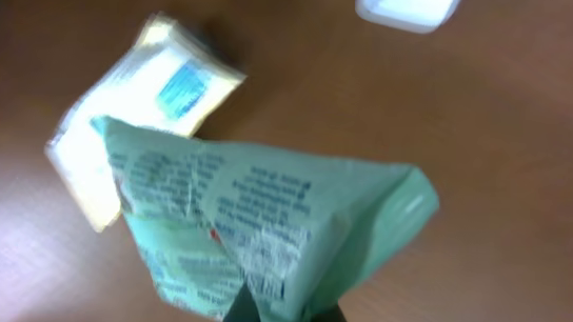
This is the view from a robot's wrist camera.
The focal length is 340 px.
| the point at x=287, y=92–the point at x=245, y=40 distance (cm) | 8.4 |
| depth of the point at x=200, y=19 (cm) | 42.2 |
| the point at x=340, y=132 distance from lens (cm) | 37.3 |
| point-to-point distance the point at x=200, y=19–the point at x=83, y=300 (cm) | 36.6 |
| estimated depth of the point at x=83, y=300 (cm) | 39.6 |
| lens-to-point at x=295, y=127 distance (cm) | 38.2 |
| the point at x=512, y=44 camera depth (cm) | 35.6 |
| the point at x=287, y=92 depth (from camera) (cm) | 39.0 |
